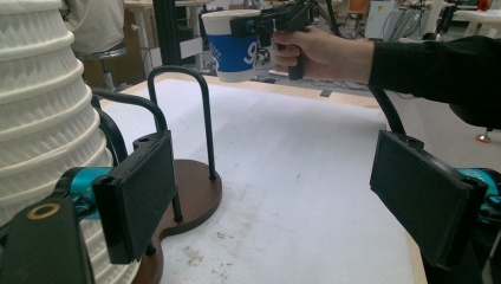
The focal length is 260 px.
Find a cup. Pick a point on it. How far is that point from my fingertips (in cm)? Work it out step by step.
Where the fingertips would meet: at (272, 158), depth ≈ 11.4 cm
Cup: at (234, 50), depth ≈ 34.9 cm
Forward = object depth - fingertip depth = 34.9 - 11.4 = 23.5 cm
Right of the fingertips ≈ -3.2 cm
Down from the fingertips ≈ -13.2 cm
Distance = √(forward² + right² + down²) = √(23.5² + (-3.2)² + (-13.2)²) = 27.1 cm
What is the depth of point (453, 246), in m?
0.066
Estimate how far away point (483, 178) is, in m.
0.074
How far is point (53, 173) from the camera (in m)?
0.119
